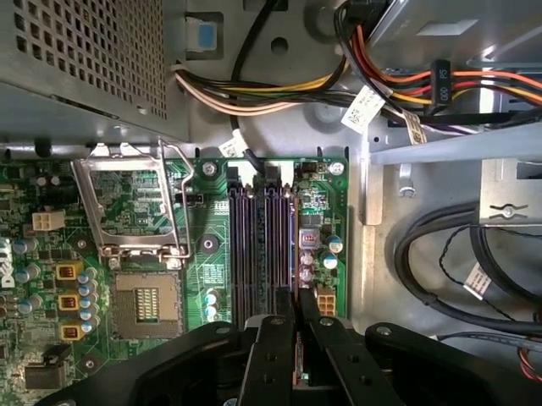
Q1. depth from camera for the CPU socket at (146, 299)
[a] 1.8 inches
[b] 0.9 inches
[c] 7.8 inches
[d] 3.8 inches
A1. [c]

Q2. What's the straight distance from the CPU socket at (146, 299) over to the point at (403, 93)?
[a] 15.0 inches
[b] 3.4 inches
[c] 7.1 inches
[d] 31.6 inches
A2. [c]

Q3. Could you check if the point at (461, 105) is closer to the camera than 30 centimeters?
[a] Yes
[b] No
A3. [a]

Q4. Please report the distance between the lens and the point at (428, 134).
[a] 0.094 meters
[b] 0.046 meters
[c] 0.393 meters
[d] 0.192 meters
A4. [d]

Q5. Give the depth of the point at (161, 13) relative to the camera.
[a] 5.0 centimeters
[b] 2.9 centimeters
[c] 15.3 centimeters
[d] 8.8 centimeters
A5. [c]

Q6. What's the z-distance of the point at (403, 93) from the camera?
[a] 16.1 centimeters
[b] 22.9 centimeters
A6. [a]

